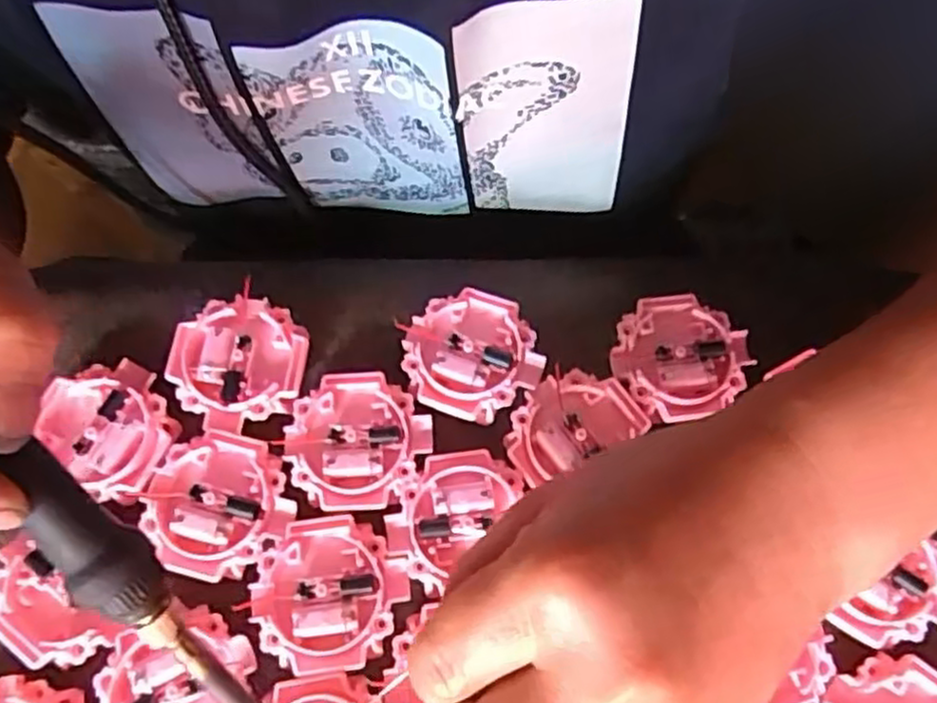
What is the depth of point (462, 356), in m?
0.294
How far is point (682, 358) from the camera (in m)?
0.297
